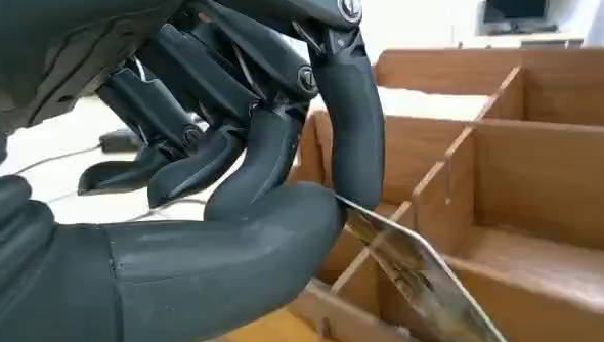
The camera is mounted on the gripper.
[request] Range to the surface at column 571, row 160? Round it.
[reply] It's about 16 centimeters away.
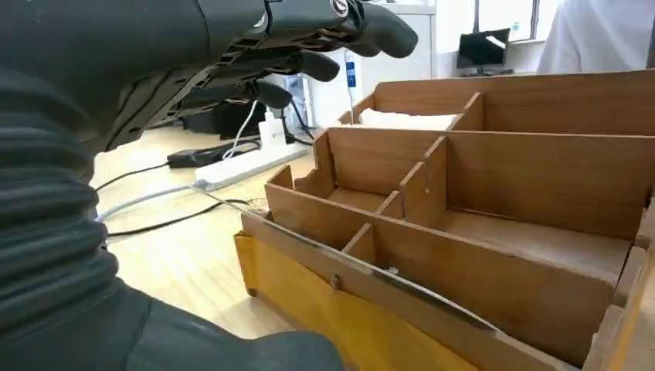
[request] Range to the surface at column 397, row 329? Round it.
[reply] It's about 14 centimeters away.
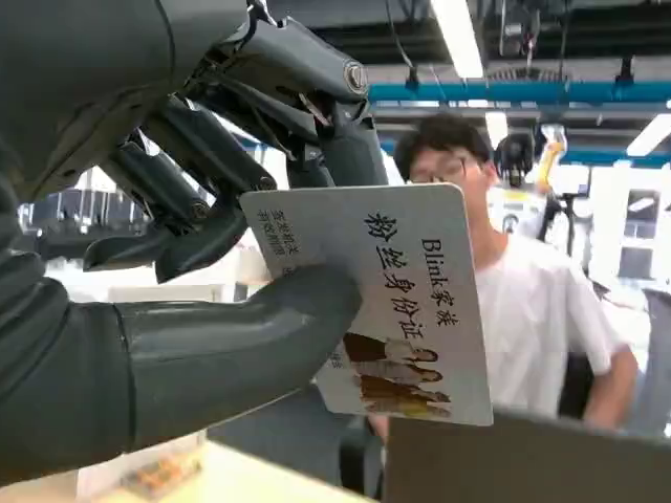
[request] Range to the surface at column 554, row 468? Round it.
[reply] It's about 25 centimeters away.
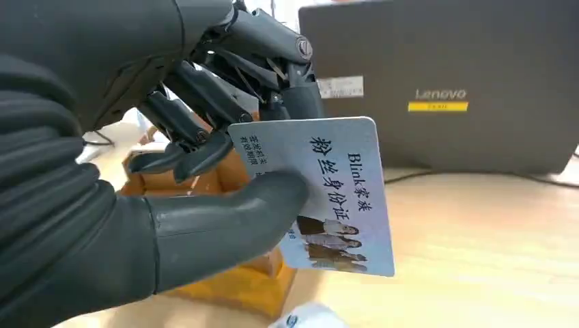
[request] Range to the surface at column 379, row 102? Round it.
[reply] It's about 39 centimeters away.
